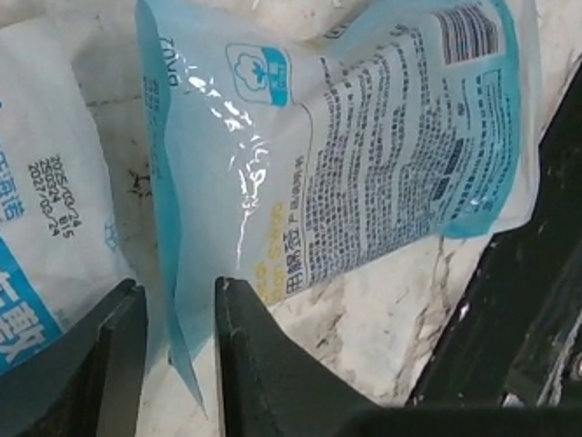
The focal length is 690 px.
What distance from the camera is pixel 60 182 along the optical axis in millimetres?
137

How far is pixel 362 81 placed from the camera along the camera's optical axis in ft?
0.54

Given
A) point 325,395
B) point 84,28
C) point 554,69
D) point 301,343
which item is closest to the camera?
point 325,395

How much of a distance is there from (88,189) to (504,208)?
148 mm

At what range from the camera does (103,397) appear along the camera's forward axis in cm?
9.2

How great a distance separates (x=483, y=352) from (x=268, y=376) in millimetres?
186

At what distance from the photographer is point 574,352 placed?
290 mm

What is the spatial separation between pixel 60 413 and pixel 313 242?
10.2 centimetres

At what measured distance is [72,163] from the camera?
0.14 m

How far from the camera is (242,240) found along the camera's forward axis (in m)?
0.15

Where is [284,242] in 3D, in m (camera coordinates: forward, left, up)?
(0.164, 0.002, -0.006)

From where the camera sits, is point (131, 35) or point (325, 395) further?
point (131, 35)

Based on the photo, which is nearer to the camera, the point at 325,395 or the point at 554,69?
the point at 325,395

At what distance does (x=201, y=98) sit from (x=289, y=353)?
0.06 meters

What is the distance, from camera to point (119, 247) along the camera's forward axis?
151 millimetres

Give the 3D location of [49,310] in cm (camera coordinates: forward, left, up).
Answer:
(13.9, 5.1, -1.9)

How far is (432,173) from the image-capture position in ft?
0.66

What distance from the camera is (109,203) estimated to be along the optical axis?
0.480 ft

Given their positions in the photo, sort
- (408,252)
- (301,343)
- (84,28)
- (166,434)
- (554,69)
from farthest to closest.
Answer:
(554,69) > (408,252) > (301,343) > (166,434) > (84,28)

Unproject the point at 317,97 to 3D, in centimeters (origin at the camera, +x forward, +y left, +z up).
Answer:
(15.8, -0.6, 2.8)

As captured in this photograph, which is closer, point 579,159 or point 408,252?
point 408,252

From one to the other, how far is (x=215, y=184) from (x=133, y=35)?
45mm

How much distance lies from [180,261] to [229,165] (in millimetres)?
23
